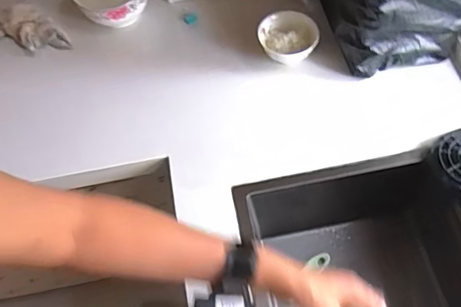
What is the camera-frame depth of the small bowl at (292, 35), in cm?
88.8
